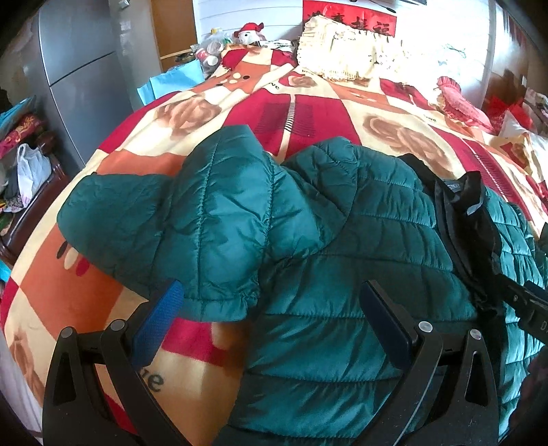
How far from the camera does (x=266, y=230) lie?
6.17 inches

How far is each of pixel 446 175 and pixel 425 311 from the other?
28.8 cm

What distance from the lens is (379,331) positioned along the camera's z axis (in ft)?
0.27

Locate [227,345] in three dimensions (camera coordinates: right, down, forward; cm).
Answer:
(-3.5, 9.7, 14.7)

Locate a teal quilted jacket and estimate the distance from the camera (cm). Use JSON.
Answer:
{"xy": [359, 240], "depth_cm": 17.0}

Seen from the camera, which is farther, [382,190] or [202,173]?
[382,190]

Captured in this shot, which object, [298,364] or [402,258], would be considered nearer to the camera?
[298,364]

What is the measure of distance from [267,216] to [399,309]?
0.11m

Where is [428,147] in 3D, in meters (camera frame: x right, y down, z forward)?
(0.330, -0.160, 0.328)

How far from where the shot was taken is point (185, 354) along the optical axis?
0.14 meters

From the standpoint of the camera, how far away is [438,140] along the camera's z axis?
0.35 metres

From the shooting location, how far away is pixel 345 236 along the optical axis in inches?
6.79

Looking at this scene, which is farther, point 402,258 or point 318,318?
point 402,258

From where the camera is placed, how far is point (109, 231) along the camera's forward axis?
0.617 ft

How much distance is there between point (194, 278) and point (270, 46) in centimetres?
101.5

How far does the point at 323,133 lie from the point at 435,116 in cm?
68.9

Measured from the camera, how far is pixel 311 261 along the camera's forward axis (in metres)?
0.16

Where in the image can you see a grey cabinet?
(78, 61)

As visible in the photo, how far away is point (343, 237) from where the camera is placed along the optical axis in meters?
0.17
